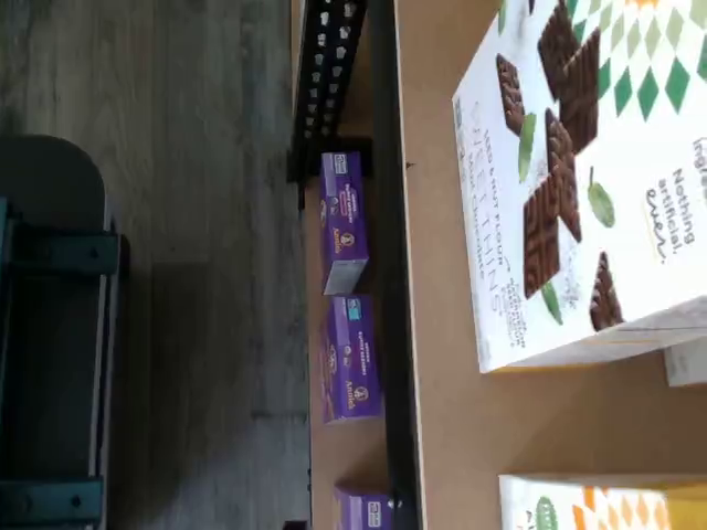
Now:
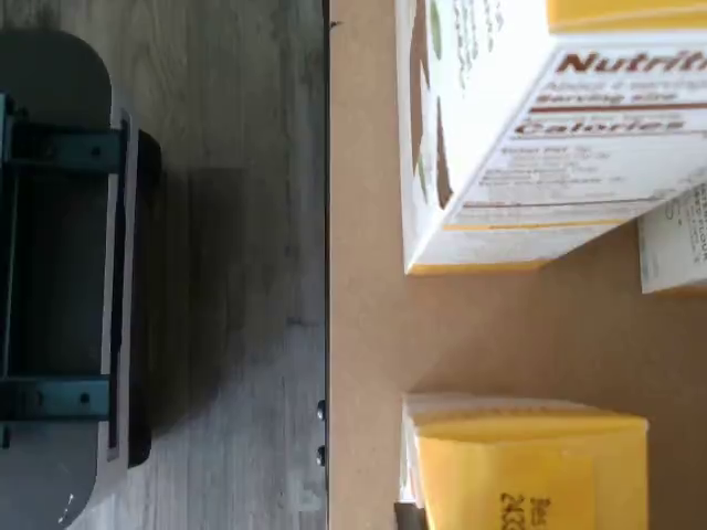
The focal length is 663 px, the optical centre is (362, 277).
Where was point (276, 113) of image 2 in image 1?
[240, 211]
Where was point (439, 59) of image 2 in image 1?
[608, 226]
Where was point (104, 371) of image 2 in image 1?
[91, 472]
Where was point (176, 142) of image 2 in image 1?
[140, 239]
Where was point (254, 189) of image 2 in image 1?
[218, 284]
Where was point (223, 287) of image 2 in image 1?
[186, 382]
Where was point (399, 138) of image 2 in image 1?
[469, 259]
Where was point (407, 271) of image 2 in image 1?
[485, 370]
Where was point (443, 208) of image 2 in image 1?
[598, 330]
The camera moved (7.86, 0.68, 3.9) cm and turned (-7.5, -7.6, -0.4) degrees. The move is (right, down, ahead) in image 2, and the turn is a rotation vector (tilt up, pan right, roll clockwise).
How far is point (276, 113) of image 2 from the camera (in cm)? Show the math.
Match in image 1: (240, 211)
Lens distortion: small
Corrected for the turn = (240, 211) rotated by (7.5, 7.6, 0.4) degrees = (328, 123)
Shift in x = 328 − 276 = 52 px
Pixels from centre = 328 − 362 = -34 px
Depth = (focal length × move right − pixels from centre × move ahead) / shift = (663 × 7.86 − (-34) × 3.9) / 52 = (5211.18 − (-132.6)) / 52 = 5343.78 / 52 = 102.8 cm
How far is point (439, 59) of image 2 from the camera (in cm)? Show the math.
Match in image 1: (608, 226)
Lens distortion: small
Corrected for the turn = (608, 226) rotated by (7.5, 7.6, 0.4) degrees = (721, 133)
Shift in x = 721 − 439 = 282 px
Pixels from centre = 721 − 362 = 359 px
Depth = (focal length × move right − pixels from centre × move ahead) / shift = (663 × 7.86 − 359 × 3.9) / 282 = (5211.18 − 1400.1) / 282 = 3811.08 / 282 = 13.5 cm
